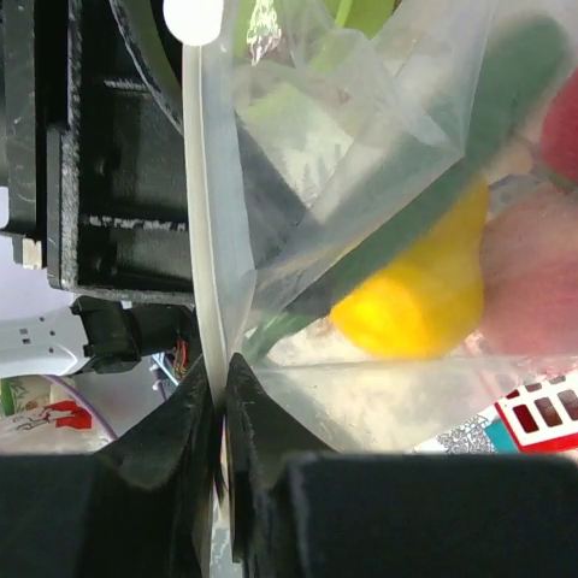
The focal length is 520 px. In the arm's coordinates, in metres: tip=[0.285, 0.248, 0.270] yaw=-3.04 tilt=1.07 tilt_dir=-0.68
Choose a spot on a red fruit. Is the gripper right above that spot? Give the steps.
Red fruit: at (565, 253)
Spot straight below the gripper: (518, 284)
Offset right in the picture ≈ 0.013 m
Offset up in the picture ≈ 0.016 m
Picture right, in the arm's axes = (cos(yaw), sin(yaw)) = (cos(-3.04), sin(-3.04)) = (-0.995, -0.101)
Picture up, in the arm's axes = (-sin(yaw), cos(yaw)) = (0.101, -0.995)
Move = offset right · picture right + offset up · picture up = 0.013 · (-0.995, -0.101) + 0.016 · (0.101, -0.995) = (-0.011, -0.017) m
New position = tip + move = (0.285, 0.248) + (-0.011, -0.017) = (0.274, 0.231) m
Distance to move = √((-0.011)² + (-0.017)²) = 0.02025 m
Lined up (within 0.02 m)? 0.02025 ≥ 0.02, so no
